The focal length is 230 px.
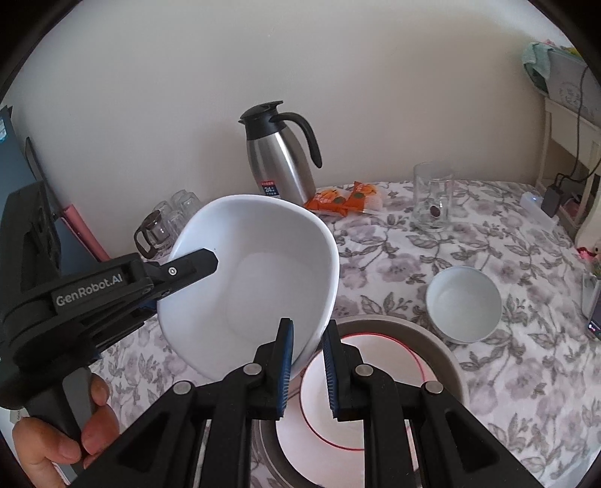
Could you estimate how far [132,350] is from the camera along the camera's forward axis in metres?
0.403

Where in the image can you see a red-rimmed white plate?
(376, 360)

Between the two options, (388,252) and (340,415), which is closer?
(340,415)

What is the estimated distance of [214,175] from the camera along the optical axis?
25.85 inches

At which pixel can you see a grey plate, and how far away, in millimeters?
(443,353), 206 millimeters

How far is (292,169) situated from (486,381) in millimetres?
513

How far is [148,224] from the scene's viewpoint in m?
0.579

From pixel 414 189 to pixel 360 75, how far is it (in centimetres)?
30.0

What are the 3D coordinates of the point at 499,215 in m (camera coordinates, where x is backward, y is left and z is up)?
(-0.368, -0.429, 0.108)

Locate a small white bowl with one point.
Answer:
(464, 310)

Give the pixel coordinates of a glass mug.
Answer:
(432, 197)

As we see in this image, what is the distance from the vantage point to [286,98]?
45.8cm

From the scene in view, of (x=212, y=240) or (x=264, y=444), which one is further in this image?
(x=264, y=444)

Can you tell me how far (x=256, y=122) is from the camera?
38.6 centimetres

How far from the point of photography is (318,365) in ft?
0.624

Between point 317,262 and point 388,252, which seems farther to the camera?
point 388,252

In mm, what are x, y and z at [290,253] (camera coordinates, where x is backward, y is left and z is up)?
(-155, 9, 8)

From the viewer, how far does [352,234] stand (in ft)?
1.455

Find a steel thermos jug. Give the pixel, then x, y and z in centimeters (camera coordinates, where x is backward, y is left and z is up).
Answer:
(280, 165), at (-44.7, 5.0, 20.5)

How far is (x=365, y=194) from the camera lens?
464 millimetres

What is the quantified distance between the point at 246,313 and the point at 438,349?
8.04 inches

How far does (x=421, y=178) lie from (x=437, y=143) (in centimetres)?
23.3
